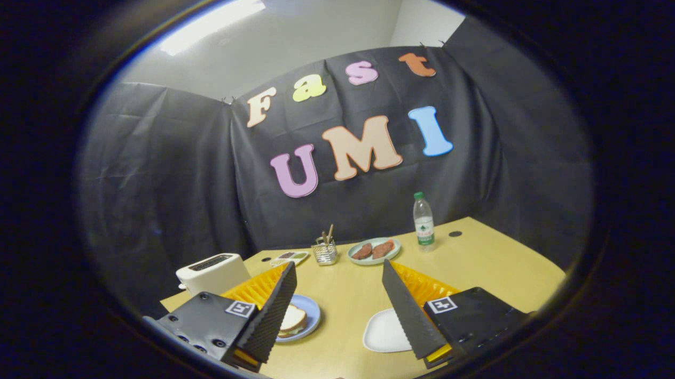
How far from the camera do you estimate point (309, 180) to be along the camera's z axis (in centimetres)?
100.5

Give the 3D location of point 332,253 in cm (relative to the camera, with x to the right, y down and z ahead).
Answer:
(-2.1, 28.3, 62.9)

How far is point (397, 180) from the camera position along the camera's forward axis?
879 mm

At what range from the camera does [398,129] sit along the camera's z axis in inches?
33.42

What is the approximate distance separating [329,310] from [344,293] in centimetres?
8.0

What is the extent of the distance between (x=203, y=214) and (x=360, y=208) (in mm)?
897

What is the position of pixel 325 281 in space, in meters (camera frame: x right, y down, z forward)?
(-0.041, 0.340, 0.494)

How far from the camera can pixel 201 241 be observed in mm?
685

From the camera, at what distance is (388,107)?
0.848 m

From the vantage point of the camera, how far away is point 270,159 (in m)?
1.065

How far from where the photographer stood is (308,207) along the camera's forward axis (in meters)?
1.015

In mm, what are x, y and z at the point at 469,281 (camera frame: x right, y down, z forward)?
(321, 253, 276)

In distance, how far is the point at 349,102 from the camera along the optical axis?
90.3cm

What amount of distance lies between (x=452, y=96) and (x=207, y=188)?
1.578 metres

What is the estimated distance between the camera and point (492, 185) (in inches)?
26.88

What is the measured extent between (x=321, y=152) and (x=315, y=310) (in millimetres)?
871

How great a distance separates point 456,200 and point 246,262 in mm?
1174

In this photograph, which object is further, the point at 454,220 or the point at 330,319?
the point at 454,220

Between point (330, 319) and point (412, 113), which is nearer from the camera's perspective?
point (330, 319)

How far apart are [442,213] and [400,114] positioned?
0.648 m

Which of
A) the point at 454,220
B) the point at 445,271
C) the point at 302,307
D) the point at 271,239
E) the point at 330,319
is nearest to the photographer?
the point at 330,319

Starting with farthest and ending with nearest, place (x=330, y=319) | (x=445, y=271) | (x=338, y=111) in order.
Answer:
(x=338, y=111) → (x=445, y=271) → (x=330, y=319)
